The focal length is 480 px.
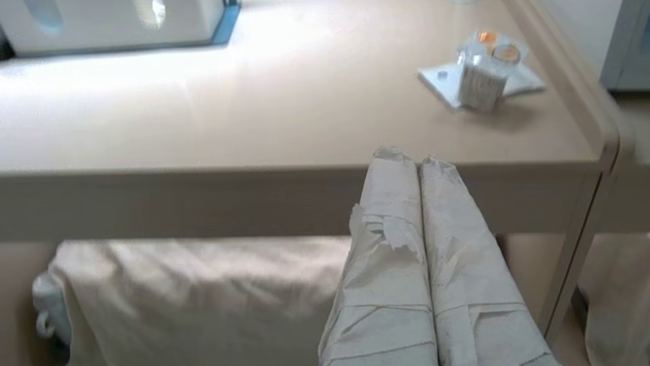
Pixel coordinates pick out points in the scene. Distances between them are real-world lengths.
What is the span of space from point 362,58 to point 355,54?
0.016m

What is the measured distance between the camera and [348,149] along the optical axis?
1.569ft

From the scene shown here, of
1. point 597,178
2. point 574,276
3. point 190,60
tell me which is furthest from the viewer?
point 190,60

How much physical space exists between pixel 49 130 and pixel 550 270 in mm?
595

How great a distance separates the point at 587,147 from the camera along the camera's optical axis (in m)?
0.444

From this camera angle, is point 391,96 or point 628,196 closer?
point 628,196

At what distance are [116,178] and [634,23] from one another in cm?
53.6

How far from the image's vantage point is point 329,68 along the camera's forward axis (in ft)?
2.068

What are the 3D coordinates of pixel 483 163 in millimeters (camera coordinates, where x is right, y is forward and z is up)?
(150, 443, 19)

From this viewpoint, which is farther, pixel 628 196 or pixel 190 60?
pixel 190 60

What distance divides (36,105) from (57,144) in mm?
113

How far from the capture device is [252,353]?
80.8 centimetres

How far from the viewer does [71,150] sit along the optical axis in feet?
1.711

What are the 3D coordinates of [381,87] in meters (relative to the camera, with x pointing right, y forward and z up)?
(0.068, 0.577, 0.114)

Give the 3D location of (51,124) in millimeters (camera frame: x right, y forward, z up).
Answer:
(-302, 570, 64)

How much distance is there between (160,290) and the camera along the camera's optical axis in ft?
2.661

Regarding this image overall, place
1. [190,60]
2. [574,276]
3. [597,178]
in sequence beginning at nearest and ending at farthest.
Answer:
1. [597,178]
2. [574,276]
3. [190,60]

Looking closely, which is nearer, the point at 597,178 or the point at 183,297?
the point at 597,178

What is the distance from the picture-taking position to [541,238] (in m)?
0.584

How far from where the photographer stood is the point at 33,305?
85.0 cm

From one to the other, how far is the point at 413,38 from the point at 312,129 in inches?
10.54

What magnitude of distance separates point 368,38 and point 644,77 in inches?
14.43

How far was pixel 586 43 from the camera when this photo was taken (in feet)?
1.746
